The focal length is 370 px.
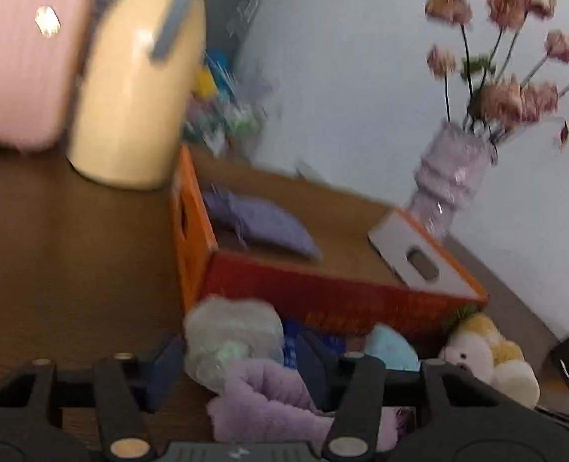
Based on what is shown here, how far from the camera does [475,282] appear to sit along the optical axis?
398 millimetres

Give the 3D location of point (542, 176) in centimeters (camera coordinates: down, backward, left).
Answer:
(-12.5, -67.9, -57.7)

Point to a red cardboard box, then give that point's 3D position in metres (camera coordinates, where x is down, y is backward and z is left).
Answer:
[324, 298], at (0.051, -0.278, -0.030)

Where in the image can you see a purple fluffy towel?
(268, 406)

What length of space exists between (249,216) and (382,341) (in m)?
0.19

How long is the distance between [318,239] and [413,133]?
0.77 m

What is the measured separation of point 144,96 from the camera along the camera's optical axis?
0.37 metres

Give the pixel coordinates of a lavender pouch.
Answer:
[258, 226]

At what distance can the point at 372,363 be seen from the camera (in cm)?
9.9

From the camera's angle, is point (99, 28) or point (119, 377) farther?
point (99, 28)

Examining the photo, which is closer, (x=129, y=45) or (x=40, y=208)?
(x=40, y=208)

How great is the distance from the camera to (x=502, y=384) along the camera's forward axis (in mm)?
285

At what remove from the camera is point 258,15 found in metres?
2.49

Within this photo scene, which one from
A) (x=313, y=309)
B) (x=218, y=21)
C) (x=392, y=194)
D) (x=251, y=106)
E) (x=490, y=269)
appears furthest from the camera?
(x=218, y=21)

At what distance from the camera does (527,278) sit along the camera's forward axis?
0.69 metres

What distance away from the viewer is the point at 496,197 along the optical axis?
790 mm

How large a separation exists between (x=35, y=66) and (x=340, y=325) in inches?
16.93

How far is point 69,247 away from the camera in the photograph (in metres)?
0.28

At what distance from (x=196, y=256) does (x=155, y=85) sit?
0.729 feet

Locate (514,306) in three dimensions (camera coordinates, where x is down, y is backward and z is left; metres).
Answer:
(0.138, -0.620, -0.453)

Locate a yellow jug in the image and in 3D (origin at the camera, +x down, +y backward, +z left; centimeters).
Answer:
(138, 78), at (-16.7, -35.8, 15.2)
